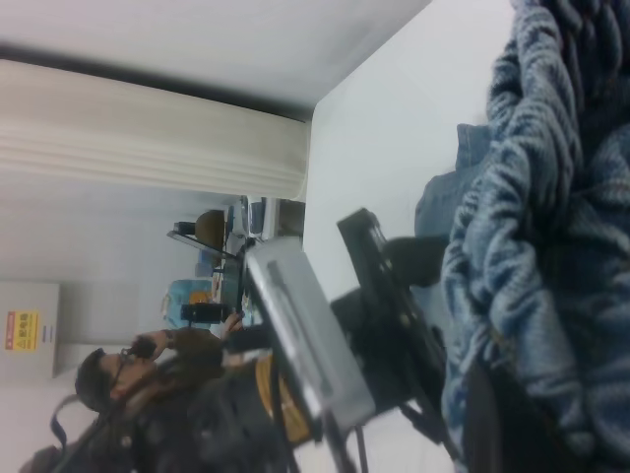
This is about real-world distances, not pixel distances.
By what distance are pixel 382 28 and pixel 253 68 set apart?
25.6 centimetres

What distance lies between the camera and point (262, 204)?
1986 mm

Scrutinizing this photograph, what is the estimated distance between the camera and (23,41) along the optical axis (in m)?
0.907

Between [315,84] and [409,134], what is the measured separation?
1.267 ft

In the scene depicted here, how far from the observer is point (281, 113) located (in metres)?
1.131

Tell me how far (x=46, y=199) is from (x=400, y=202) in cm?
290.5

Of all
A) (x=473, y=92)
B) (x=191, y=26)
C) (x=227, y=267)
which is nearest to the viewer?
(x=473, y=92)

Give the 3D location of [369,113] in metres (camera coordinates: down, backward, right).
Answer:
(-0.155, -0.720, 0.072)

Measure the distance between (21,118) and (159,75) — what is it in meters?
0.227

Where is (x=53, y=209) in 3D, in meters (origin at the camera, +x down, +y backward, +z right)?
(-0.174, -3.156, -1.339)

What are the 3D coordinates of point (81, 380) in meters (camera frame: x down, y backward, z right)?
(0.532, -2.324, -0.879)

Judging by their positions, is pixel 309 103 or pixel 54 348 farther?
pixel 54 348

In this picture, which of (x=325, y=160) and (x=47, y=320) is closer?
(x=325, y=160)

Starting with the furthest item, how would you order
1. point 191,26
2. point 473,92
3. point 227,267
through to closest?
point 227,267
point 191,26
point 473,92

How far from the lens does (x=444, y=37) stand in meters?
0.547

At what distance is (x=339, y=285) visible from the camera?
78.0 cm

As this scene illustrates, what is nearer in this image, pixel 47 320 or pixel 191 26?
pixel 191 26

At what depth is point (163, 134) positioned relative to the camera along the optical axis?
0.970 m

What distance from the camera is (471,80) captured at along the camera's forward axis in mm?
495

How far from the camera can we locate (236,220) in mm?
2544

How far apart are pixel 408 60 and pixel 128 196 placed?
272.5 centimetres

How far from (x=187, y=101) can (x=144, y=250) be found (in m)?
2.486

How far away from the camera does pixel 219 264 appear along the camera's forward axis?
2.914 metres
